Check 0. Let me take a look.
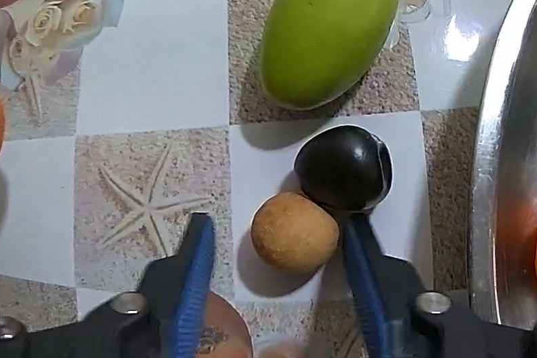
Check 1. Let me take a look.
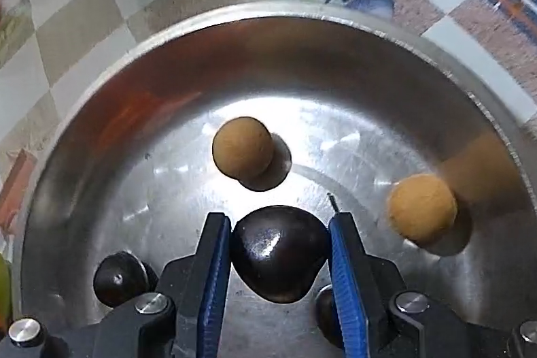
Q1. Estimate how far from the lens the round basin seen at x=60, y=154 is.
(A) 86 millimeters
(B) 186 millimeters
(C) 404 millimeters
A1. B

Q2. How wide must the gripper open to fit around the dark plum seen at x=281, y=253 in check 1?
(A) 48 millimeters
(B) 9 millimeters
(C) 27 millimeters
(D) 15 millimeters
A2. C

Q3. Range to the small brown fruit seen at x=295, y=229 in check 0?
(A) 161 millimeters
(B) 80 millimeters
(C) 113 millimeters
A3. C

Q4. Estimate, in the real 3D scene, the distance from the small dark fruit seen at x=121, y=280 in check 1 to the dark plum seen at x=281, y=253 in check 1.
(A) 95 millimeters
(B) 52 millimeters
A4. A

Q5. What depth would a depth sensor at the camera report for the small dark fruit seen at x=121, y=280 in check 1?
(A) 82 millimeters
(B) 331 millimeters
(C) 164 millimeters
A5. C

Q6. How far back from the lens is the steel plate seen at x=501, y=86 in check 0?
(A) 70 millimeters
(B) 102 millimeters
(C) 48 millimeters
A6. B

